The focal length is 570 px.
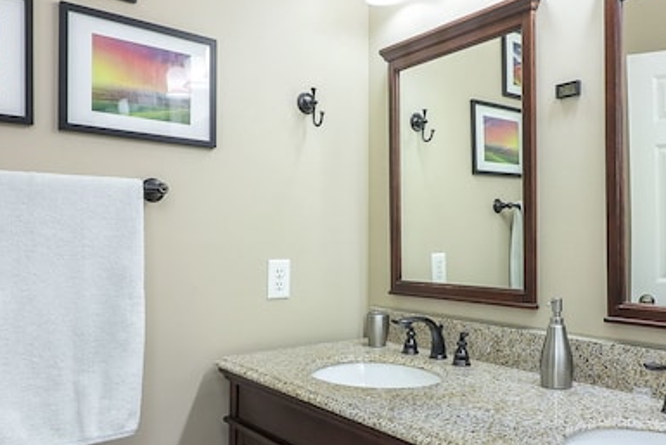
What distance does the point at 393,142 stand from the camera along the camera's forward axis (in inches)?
76.9

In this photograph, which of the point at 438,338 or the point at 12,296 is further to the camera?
the point at 438,338

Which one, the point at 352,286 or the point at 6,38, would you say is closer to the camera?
the point at 6,38

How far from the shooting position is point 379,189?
2021mm

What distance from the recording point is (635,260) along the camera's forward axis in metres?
1.23

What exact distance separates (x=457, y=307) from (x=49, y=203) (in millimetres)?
1099

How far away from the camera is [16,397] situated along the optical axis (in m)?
1.32

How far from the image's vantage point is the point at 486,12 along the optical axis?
160 centimetres

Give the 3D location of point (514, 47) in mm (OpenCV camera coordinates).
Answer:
(495, -470, 1534)

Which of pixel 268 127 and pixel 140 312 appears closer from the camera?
pixel 140 312

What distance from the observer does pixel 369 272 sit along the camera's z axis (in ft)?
6.74

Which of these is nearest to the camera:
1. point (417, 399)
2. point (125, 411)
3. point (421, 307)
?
point (417, 399)

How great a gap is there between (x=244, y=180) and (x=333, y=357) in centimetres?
59

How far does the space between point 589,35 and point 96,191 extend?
4.06 feet

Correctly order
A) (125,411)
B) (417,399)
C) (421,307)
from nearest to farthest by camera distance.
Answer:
(417,399) → (125,411) → (421,307)

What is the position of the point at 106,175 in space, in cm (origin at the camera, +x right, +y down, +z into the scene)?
(-57, -11, 159)

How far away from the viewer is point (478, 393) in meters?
1.21

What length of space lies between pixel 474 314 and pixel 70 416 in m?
1.07

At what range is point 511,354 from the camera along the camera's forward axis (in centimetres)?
148

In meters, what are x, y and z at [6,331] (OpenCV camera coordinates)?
(-0.70, 0.24, 1.33)

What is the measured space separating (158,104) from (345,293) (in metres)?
0.83

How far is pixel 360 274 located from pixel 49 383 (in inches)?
40.2

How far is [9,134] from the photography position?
58.0 inches
